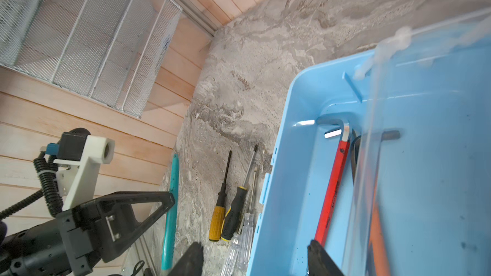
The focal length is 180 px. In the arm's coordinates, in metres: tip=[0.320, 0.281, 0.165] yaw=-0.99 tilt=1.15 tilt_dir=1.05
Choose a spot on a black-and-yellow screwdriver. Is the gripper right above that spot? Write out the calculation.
Black-and-yellow screwdriver: pixel (234, 216)
Going straight down, the gripper lands at: (351, 249)
Gap right in the image ≈ -0.168 m
Gap up in the image ≈ 0.047 m
Image right, in the arm's axes = (cos(yaw), sin(yaw)) = (cos(-0.99), sin(-0.99)) = (0.549, -0.836)
Image up, in the arm's axes = (-sin(yaw), cos(yaw)) = (0.836, 0.549)
Move = gap right * image right + gap up * image up = -0.168 * (0.549, -0.836) + 0.047 * (0.836, 0.549) = (-0.053, 0.166) m
New position = tip + move = (0.320, 0.281) + (-0.053, 0.166) = (0.267, 0.447) m
Length of the move = sqrt((-0.053)^2 + 0.166^2) = 0.174 m
Lined up (within 0.02 m)? 0.174 >= 0.02, so no
